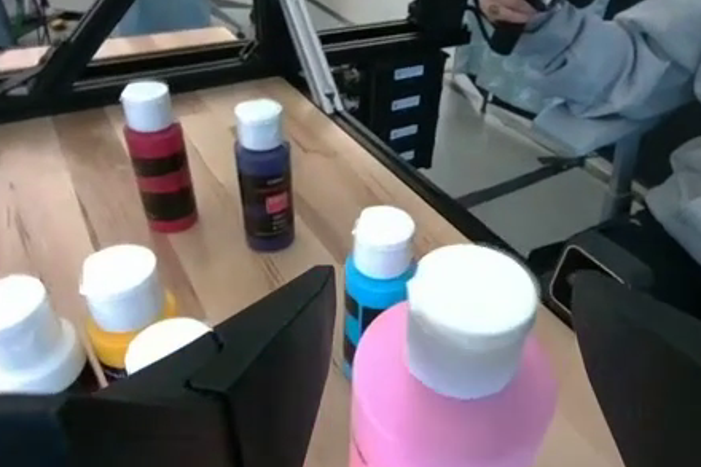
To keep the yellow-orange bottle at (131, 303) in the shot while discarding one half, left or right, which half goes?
right

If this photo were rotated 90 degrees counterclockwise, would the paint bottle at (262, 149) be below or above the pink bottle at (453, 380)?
below

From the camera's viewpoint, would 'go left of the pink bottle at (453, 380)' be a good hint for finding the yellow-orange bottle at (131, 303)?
yes

